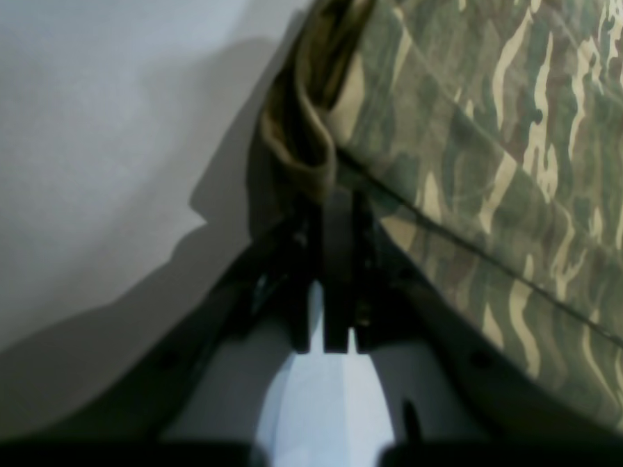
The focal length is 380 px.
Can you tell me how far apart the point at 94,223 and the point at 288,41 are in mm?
83

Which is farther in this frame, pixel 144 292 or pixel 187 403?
pixel 144 292

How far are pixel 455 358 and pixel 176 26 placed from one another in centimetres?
11.1

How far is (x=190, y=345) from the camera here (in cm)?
6.5

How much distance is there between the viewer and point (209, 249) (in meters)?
0.108

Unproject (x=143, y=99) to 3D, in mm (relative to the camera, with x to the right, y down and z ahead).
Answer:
(-44, -35, 101)

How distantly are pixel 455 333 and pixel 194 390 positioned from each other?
4.5 centimetres

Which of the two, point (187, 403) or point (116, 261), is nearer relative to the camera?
point (187, 403)

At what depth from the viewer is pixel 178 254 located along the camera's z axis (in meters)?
0.103

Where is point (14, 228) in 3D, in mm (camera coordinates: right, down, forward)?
(-65, -1, 85)

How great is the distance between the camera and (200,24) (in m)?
0.112

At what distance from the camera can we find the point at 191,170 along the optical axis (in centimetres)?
10.7

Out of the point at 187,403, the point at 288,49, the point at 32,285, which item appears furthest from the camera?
the point at 288,49

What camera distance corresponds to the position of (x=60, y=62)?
93 millimetres

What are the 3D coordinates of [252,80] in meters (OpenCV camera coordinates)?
(-0.018, -0.047, 0.119)

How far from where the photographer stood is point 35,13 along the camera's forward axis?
0.301 ft

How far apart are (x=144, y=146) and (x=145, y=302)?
40mm

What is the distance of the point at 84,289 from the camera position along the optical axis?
91mm

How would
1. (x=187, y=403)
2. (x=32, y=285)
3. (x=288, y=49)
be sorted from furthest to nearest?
(x=288, y=49)
(x=32, y=285)
(x=187, y=403)

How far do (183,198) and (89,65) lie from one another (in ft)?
0.128

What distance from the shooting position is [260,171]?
0.115 metres

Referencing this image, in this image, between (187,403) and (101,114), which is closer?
(187,403)

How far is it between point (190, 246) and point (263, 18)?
0.077 m
